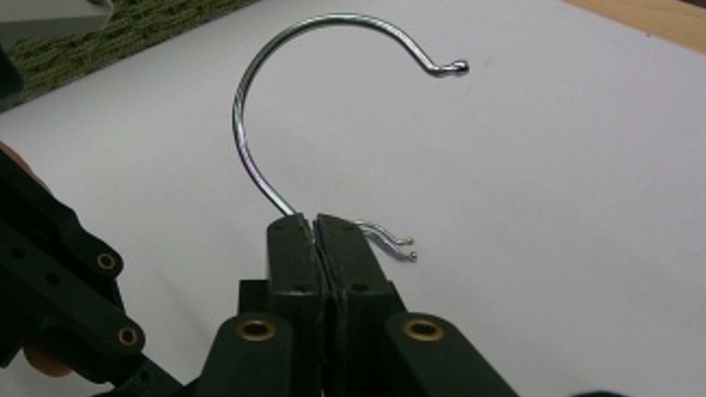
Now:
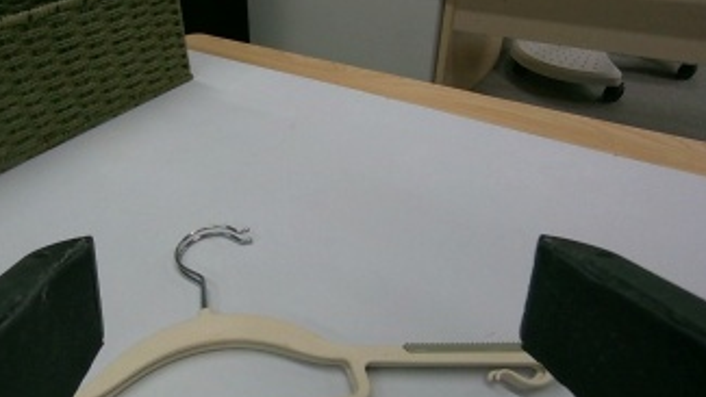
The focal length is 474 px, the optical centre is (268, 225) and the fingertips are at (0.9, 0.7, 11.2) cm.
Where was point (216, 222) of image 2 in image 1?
[368, 216]
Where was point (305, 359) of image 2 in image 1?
out of view
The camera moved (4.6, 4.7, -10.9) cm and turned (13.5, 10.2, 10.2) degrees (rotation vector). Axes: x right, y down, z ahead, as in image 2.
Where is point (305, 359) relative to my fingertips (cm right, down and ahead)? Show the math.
Match in image 1: out of view, so can't triangulate
Estimated depth ≈ 25.2 cm
Right of the camera = (x - centre x) · depth / focal length = (305 - 268) · 25.2 / 474 = 2.0 cm
Down from the camera = (y - centre y) · depth / focal length = (359 - 225) · 25.2 / 474 = 7.1 cm
From the fingertips = (right, down, depth) - fingertips = (2.0, 7.1, 25.2) - (0.9, 0.7, 11.2) = (1.1, 6.4, 14.0) cm
Between the fingers? no
